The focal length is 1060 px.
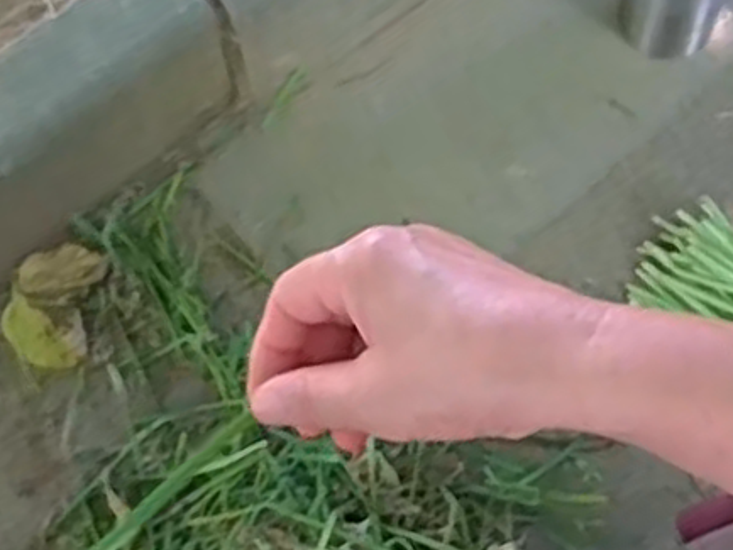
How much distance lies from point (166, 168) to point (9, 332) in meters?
0.18

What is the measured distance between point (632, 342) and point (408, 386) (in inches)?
2.87

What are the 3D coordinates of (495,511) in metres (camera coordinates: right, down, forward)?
(0.094, 0.170, 0.799)

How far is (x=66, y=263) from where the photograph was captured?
2.842 ft

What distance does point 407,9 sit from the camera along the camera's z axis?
99.6 cm

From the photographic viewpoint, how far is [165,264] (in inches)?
34.15

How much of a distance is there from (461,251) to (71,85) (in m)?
0.51

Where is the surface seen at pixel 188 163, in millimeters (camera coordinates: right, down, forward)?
(-154, -97, 916)

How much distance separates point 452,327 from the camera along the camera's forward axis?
345mm

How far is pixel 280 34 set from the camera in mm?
865

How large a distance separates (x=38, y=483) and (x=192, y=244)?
0.22 metres

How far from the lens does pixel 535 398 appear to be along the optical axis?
337 millimetres

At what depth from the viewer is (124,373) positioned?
844mm

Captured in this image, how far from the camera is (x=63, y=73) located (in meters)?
0.79

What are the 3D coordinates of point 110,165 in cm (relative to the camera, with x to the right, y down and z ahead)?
(-20.8, -9.0, 86.1)

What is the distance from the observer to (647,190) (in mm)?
880
